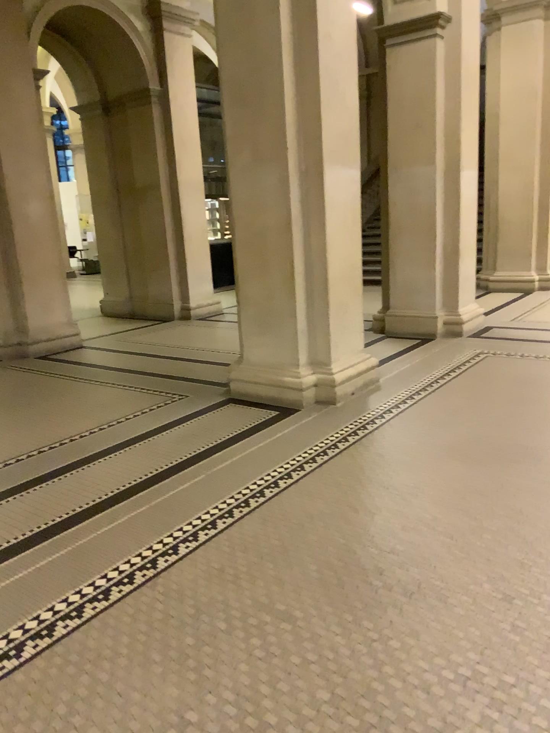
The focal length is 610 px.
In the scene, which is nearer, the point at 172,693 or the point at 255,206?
the point at 172,693

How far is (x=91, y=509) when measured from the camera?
3.09m

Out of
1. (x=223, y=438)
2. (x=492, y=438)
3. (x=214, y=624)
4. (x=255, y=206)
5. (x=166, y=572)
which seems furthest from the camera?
(x=255, y=206)

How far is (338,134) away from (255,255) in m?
1.05

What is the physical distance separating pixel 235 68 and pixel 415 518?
3.32 metres

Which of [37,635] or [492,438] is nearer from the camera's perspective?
[37,635]

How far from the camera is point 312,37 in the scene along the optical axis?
13.6ft

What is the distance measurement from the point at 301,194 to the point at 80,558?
285 centimetres

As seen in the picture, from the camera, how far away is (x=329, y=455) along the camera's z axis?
3.62 metres

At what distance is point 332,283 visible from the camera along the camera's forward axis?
179 inches

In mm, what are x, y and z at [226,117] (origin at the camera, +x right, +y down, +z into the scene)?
(-348, -1768, 4449)

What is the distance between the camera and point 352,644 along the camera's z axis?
2008 millimetres

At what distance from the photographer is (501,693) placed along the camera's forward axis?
1777 millimetres

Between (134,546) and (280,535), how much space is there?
655 mm

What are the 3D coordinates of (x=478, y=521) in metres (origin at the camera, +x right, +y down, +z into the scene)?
(0.92, 0.73, 2.73)

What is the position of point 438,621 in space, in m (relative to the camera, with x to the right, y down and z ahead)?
(0.57, 0.91, 2.10)

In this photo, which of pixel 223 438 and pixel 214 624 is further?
pixel 223 438

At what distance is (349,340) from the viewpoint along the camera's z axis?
4.91 metres

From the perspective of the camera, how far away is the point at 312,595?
2279mm

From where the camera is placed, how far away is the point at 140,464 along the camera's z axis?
12.0 feet

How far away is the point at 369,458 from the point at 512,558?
119 centimetres

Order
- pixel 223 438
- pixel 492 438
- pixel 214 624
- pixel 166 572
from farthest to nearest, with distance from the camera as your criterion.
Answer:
pixel 223 438 → pixel 492 438 → pixel 166 572 → pixel 214 624

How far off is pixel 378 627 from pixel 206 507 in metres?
1.21
